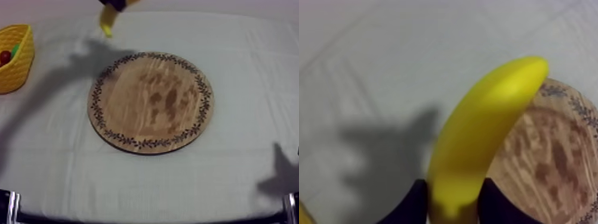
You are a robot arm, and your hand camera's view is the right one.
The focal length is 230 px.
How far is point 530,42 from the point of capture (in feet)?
1.244

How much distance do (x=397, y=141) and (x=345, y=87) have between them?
0.144 m

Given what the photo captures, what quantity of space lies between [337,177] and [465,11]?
0.396 metres

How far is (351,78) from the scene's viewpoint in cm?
40.1

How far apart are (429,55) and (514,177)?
0.838ft

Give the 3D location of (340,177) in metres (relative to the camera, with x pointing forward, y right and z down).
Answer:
(0.394, -0.206, 0.124)

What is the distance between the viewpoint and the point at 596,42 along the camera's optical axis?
0.366 metres

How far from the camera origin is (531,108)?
14.63 inches

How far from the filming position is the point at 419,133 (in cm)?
38.5

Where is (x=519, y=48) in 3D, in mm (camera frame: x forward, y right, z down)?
(380, 124, -112)

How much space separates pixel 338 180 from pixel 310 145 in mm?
94

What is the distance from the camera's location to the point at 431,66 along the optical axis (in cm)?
39.1

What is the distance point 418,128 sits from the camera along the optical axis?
386 mm

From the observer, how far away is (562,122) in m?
0.365

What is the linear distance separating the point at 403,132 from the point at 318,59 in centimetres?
23.6

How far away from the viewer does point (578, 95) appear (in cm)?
36.4

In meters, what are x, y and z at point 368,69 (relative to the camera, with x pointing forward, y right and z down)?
(0.400, -0.146, -0.078)
